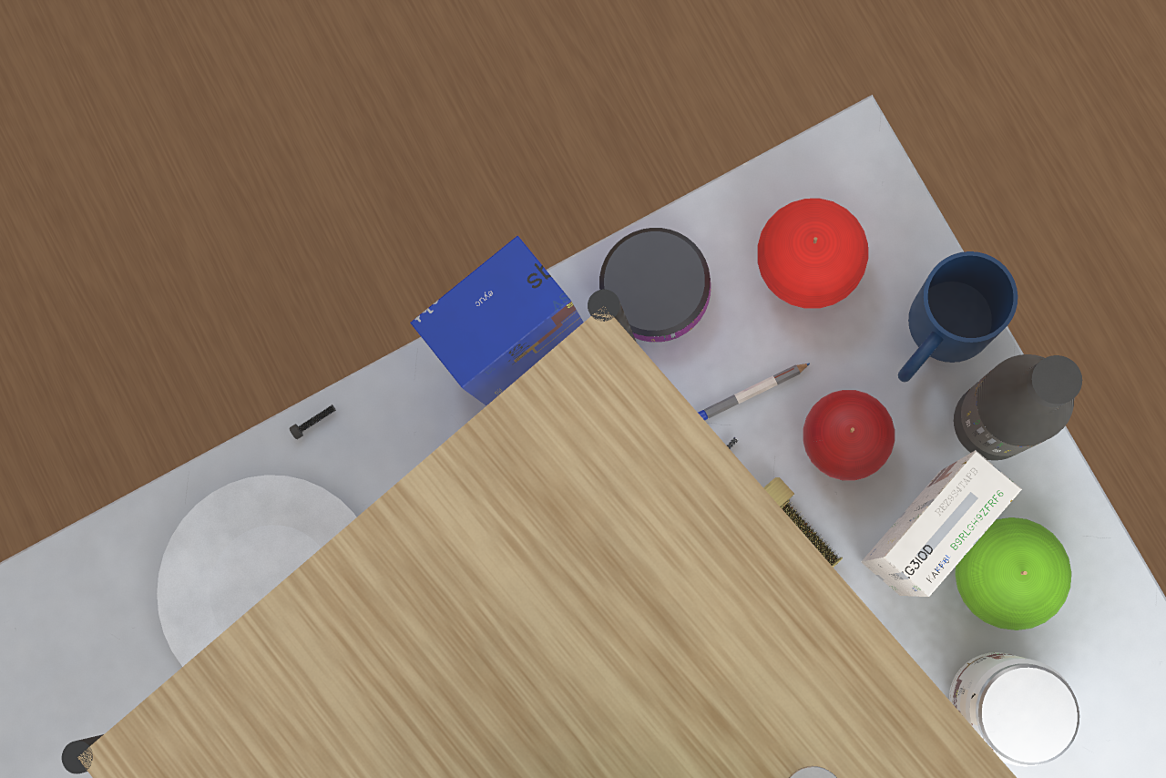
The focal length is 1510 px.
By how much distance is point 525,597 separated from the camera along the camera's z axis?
0.487m

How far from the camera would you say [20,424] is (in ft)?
6.856

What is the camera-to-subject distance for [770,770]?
1.549 ft

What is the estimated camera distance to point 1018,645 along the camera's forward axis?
112.5 cm

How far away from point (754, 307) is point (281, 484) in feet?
1.295

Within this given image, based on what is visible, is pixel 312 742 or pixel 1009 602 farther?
pixel 1009 602

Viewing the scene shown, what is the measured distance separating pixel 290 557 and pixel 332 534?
0.132 feet

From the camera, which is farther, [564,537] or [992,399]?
[992,399]

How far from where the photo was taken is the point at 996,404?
0.998 meters

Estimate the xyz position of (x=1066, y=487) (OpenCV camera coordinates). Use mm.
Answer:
(363, 74, 1136)

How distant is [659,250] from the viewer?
3.792ft

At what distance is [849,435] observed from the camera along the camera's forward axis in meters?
1.096

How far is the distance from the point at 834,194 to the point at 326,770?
2.623 ft

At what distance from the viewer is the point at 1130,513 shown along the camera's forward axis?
1925mm

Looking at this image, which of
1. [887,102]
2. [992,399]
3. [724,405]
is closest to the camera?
[992,399]

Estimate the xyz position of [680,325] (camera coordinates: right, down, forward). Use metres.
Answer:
(0.074, -0.048, 1.148)

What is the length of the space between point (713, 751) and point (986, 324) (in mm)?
748
